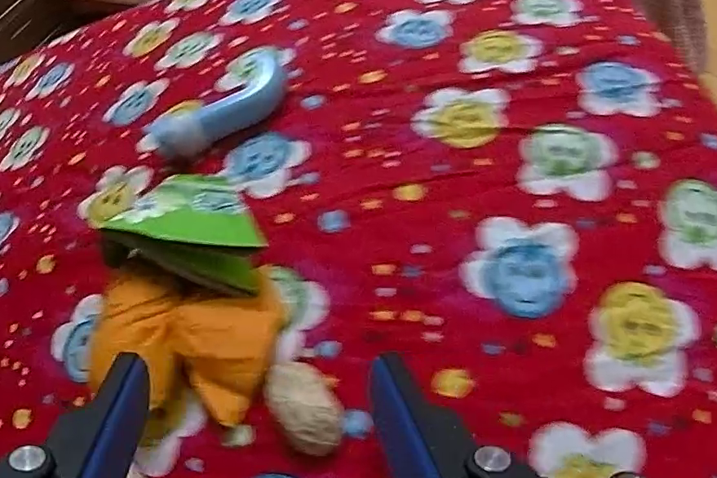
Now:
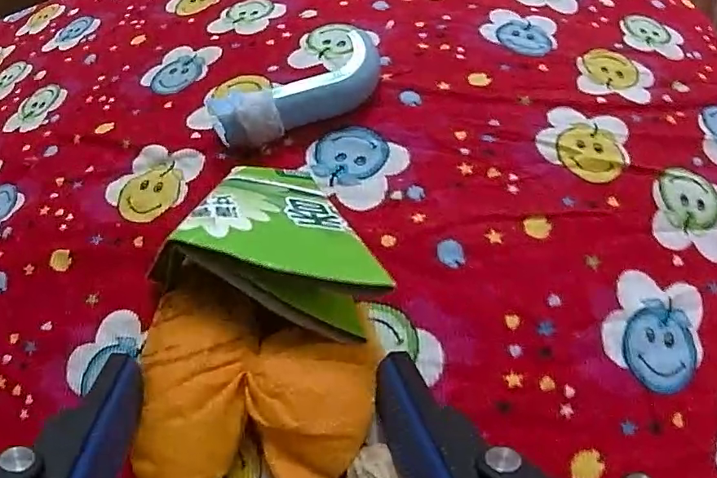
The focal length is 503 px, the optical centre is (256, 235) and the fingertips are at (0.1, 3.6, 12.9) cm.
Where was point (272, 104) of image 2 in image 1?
[196, 122]
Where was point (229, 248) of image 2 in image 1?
[141, 229]
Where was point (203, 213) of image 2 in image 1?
[131, 209]
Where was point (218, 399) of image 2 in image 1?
[151, 339]
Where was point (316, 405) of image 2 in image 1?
[223, 337]
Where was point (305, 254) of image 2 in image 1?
[201, 230]
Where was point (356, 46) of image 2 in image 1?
[267, 66]
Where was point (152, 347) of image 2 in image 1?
[105, 309]
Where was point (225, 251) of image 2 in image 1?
[137, 231]
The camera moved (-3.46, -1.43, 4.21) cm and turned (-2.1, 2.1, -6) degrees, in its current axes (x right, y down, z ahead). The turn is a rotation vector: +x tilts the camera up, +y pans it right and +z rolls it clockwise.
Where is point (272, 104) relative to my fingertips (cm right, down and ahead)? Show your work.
Same point in image 1: (196, 122)
Lens distortion: small
Without the rotation = (196, 122) rotated by (2.1, -2.1, 6) degrees = (190, 95)
Disparity in x = 190 - 272 = -82 px
Pixels from centre = 190 - 256 = -66 px
Depth = (focal length * move right - pixels from centre * move ahead) / disparity = (503 * (-3.46) - (-66) * 4.21) / (-82) = (-1740.38 - (-277.86)) / (-82) = -1462.52 / (-82) = 17.8 cm
Right of the camera ≈ 0.6 cm
Down from the camera ≈ -4.8 cm
From the fingertips = (right, down, depth) - fingertips = (0.6, -4.8, 17.8) - (0.1, 3.6, 12.9) = (0.5, -8.4, 4.9) cm
Between the fingers? no
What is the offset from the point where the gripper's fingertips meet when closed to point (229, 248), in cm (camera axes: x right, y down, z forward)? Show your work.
Same point in image 1: (141, 229)
Lens distortion: small
Without the rotation = (141, 229) rotated by (2.1, -2.1, 6) degrees = (124, 197)
Disparity in x = 124 - 229 = -105 px
Pixels from centre = 124 - 256 = -132 px
Depth = (focal length * move right - pixels from centre * move ahead) / disparity = (503 * (-3.46) - (-132) * 4.21) / (-105) = (-1740.38 - (-555.72)) / (-105) = -1184.66 / (-105) = 11.3 cm
Right of the camera = (x - centre x) * depth / focal length = (229 - 256) * 11.3 / 503 = -0.6 cm
Down from the camera = (y - centre y) * depth / focal length = (248 - 235) * 11.3 / 503 = 0.3 cm
From the fingertips = (right, down, depth) - fingertips = (-0.6, 0.3, 11.3) - (0.1, 3.6, 12.9) = (-0.7, -3.3, -1.6) cm
Between the fingers? no
